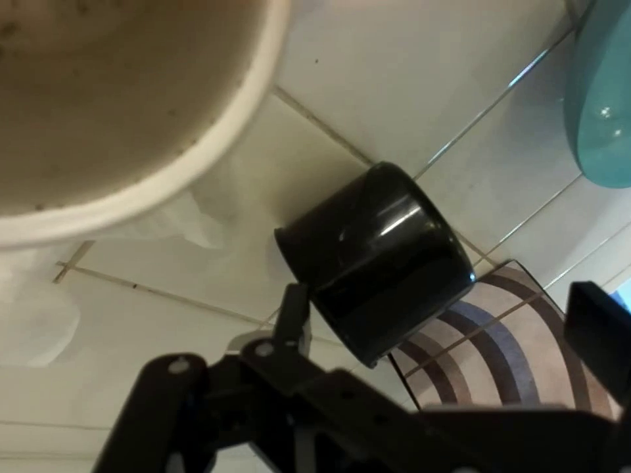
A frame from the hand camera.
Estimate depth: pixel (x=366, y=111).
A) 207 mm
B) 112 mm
A) 207 mm
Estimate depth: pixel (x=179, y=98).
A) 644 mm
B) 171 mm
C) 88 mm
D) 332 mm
C) 88 mm
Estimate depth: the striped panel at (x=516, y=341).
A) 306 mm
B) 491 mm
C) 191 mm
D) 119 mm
A) 306 mm
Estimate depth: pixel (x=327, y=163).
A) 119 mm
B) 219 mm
B) 219 mm
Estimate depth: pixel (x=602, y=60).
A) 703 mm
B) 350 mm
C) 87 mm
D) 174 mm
D) 174 mm
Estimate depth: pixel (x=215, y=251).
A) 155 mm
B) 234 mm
B) 234 mm
